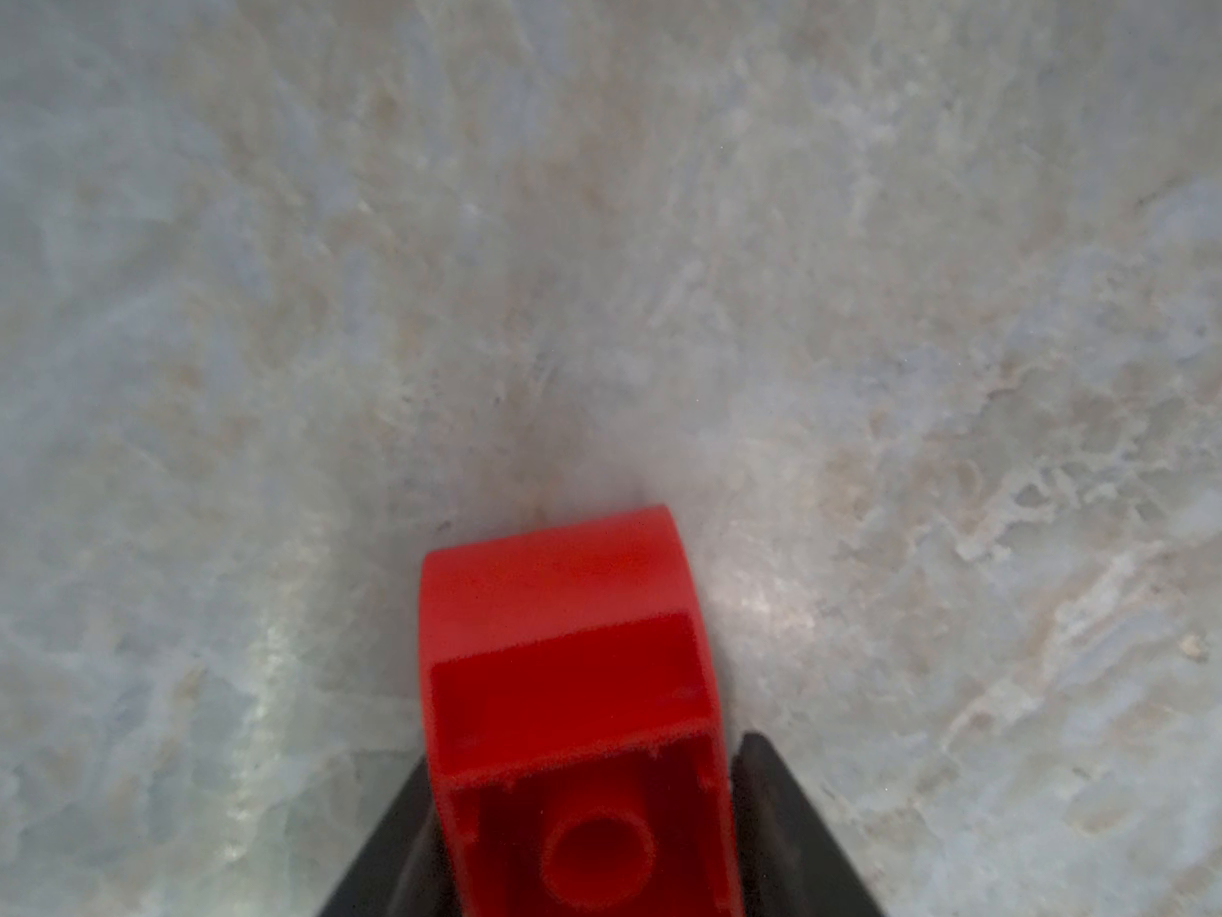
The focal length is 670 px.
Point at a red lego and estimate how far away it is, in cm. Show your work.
Location: (572, 709)
Endpoints: (429, 769), (723, 735)
Size in the image = √((723 − 429)² + (769 − 735)²) = 296 px
Real size ≈ 3.1 cm
Depth = focal length × real size / size in the image = 670 × 3.1 / 296 = 7.0 cm
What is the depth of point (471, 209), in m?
0.082
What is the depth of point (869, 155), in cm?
8.6
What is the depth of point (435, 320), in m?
0.084
